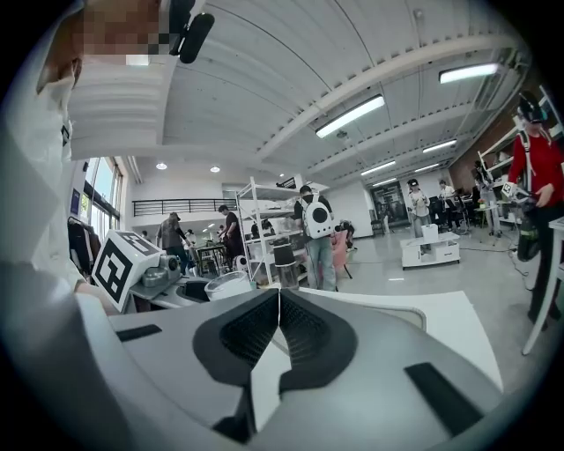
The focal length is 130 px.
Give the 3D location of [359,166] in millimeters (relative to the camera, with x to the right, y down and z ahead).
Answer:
(2859, -2113, 4290)

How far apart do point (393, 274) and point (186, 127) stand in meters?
4.147

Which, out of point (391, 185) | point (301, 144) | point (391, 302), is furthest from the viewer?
point (391, 185)

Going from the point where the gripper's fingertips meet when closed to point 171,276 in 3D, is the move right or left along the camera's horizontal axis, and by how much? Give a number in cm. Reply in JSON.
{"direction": "left", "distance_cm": 15.1}

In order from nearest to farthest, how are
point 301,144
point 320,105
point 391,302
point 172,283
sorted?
point 172,283 → point 391,302 → point 320,105 → point 301,144

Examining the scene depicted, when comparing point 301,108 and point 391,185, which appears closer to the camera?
point 301,108

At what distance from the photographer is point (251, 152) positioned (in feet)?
9.103

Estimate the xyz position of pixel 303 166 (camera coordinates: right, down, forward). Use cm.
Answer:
(68.8, -176.7, 395.9)

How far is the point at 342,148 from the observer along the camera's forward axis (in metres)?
3.125

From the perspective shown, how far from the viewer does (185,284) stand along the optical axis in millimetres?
157

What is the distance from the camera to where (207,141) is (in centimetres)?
205.4

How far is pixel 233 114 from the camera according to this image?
1.672 metres

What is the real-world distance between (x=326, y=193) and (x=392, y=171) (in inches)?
116.78

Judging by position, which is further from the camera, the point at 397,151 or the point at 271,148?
the point at 397,151

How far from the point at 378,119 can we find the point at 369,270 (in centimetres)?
314.1

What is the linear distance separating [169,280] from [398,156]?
5991 mm

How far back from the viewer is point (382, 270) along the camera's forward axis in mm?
2025

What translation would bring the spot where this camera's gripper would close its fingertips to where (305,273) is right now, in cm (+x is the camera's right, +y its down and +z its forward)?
(46.7, 92.8, 236.5)

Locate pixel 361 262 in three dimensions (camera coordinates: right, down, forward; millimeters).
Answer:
(1843, 897, 2730)

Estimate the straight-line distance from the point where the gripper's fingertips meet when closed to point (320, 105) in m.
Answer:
2.450

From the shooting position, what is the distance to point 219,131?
1.929 m

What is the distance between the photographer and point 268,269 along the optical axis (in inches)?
76.94

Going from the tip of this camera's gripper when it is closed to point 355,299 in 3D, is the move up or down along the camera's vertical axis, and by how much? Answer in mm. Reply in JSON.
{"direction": "down", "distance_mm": 205}

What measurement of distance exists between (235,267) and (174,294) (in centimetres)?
322.0

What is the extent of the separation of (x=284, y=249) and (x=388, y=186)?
6.140 meters

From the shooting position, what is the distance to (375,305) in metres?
0.311

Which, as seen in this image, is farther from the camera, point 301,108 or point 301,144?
point 301,144
